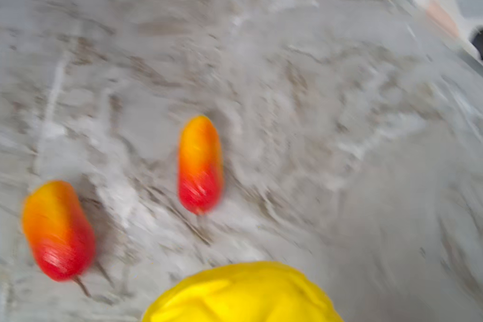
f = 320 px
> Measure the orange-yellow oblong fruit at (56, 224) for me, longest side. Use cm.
7.3 cm
